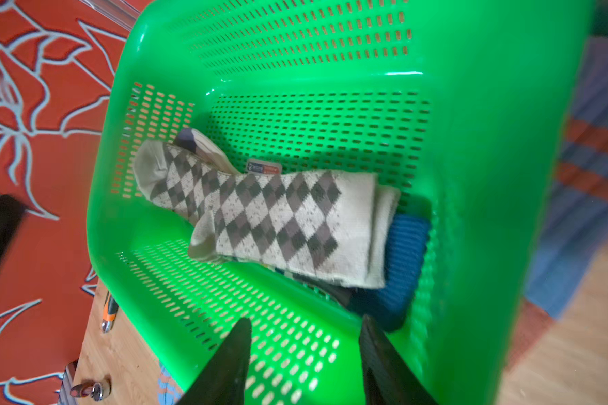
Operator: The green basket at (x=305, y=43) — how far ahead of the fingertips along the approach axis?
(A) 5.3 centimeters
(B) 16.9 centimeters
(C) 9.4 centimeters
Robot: B
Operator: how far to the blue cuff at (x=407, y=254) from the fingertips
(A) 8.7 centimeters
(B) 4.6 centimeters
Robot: A
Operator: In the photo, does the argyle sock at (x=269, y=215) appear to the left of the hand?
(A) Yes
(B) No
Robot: A
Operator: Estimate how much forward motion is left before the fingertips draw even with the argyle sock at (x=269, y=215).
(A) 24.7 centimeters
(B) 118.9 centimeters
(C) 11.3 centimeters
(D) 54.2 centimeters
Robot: C
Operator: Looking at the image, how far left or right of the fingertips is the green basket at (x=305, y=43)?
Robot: Left by 0.3 centimeters
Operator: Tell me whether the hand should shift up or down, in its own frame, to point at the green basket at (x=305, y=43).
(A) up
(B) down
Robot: A
